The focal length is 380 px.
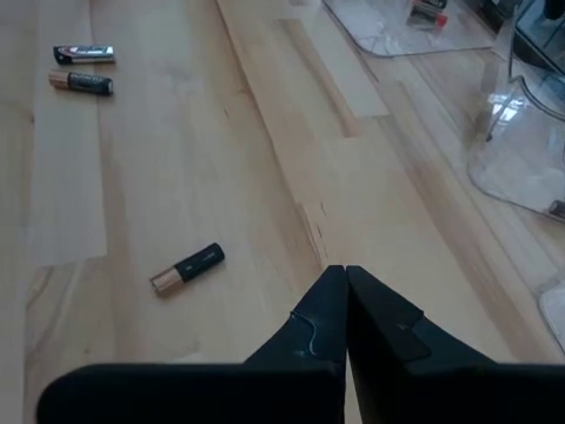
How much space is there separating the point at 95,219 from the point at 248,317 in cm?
12.8

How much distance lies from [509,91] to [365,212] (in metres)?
0.291

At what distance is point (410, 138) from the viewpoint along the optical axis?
373 mm

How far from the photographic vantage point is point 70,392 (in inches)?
1.42

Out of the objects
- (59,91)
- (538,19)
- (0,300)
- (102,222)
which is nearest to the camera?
(0,300)

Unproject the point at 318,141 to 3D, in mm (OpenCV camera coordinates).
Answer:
(33, -64, 351)

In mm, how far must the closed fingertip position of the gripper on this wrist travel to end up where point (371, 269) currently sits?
184

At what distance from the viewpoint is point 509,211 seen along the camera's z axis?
33.7 centimetres

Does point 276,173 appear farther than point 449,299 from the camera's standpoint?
Yes

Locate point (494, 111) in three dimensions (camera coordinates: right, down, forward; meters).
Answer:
(0.243, -0.115, 0.422)

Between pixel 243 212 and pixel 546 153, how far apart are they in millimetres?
336

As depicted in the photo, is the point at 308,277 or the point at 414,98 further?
the point at 414,98

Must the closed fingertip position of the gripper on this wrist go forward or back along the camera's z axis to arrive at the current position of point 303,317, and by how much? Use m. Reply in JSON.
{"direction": "back", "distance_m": 0.037}

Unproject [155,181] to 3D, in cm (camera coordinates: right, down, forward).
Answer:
(-9.7, -2.3, 30.0)

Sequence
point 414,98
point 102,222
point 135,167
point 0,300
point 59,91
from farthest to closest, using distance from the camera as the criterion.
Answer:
point 414,98
point 59,91
point 135,167
point 102,222
point 0,300

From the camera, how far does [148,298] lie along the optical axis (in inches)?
9.76

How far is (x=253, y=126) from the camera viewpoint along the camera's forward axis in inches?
13.79

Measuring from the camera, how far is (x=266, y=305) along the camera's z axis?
0.840ft

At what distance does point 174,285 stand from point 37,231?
0.336 ft

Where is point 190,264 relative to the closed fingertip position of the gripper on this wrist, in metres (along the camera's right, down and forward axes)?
(-0.077, 0.015, 0.144)

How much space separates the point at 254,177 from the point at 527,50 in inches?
17.14

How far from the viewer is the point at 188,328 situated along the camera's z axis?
241mm

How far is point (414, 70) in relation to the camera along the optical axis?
1.460 feet

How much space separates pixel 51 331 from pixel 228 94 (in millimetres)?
245

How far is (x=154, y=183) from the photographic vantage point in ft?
0.981

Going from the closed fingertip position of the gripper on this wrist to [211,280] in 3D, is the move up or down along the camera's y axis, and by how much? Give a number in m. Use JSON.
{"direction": "down", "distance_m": 0.027}

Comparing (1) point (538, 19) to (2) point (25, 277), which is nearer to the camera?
(2) point (25, 277)
